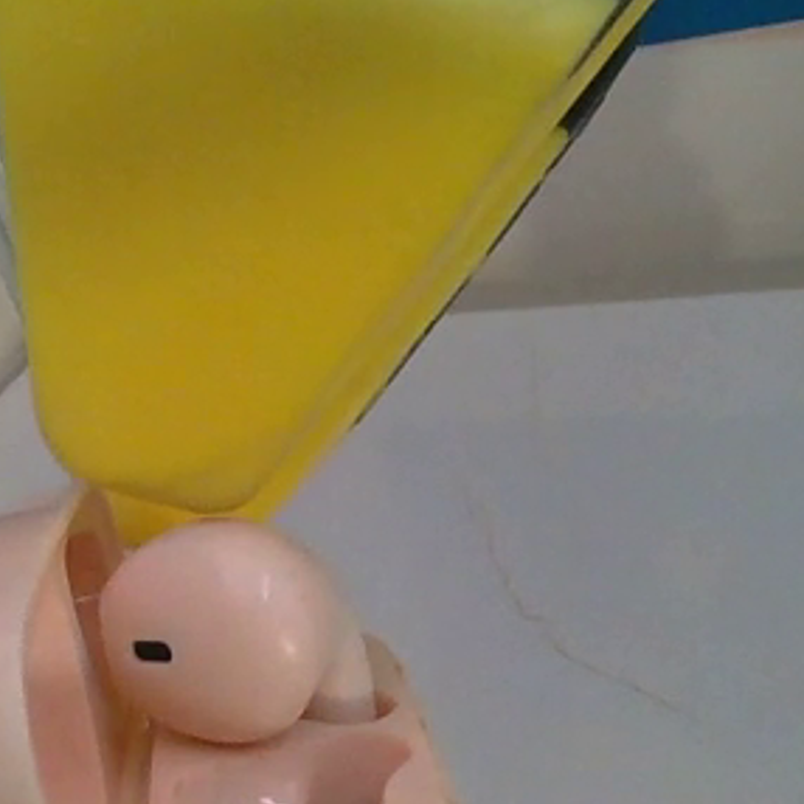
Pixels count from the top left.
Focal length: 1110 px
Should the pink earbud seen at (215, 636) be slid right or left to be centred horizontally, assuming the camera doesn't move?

right

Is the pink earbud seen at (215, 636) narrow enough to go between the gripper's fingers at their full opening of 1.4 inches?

yes

